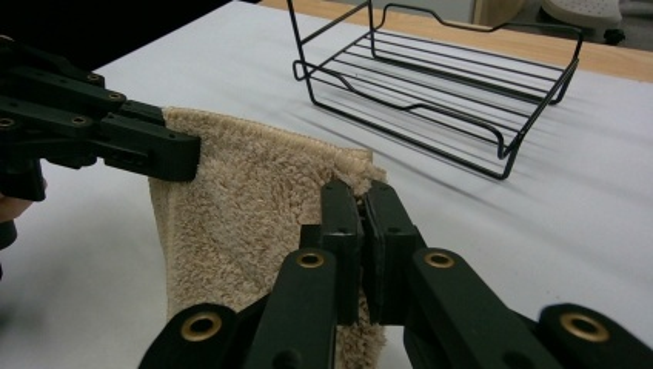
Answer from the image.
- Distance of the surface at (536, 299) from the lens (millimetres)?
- about 186 millimetres
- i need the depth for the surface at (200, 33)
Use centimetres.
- about 54.0 centimetres
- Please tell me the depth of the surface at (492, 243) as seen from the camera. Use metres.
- about 0.213 metres
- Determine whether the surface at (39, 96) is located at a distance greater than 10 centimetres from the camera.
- yes
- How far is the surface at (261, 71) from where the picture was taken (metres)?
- about 0.419 metres
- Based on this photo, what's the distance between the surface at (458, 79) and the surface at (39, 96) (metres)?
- about 0.332 metres
